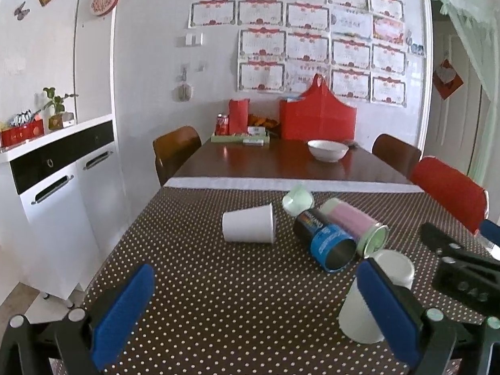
**In the camera's frame, what displacement brings the white bowl near 324,150 to where the dotted cloth near 237,341 is? Give left/right, up/down and forward/back.
A) left: 29 cm, down: 34 cm and back: 66 cm
B) right: 29 cm, down: 34 cm and back: 66 cm
C) left: 29 cm, up: 34 cm and back: 66 cm
D) right: 29 cm, up: 34 cm and back: 66 cm**
A

**For reaching the dotted cloth near 237,341, does the white cup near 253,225 go up or down in the picture?
A) down
B) up**
A

**Is the gripper opening of 3 cm wide enough to fit around the white cup?
A) No
B) Yes**
A

**The white cup is fixed in place. Closer to the camera or farther from it: which way does the dotted cloth near 237,341 have to go to reach it?
A) closer
B) farther**
B

